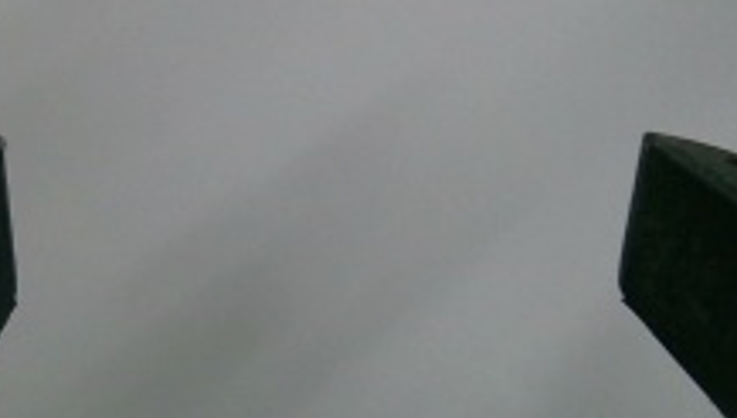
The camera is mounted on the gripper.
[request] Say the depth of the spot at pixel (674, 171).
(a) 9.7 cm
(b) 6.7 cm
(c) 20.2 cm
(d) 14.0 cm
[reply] a
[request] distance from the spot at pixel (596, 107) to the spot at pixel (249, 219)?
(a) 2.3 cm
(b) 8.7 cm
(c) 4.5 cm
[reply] b
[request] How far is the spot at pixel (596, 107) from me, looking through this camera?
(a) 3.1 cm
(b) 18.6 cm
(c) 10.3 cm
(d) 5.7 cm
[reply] b
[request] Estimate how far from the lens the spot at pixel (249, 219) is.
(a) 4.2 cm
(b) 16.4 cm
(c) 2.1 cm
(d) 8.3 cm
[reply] b
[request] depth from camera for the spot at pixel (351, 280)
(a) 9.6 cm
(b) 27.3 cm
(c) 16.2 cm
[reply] c
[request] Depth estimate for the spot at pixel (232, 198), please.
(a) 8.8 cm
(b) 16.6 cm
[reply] b
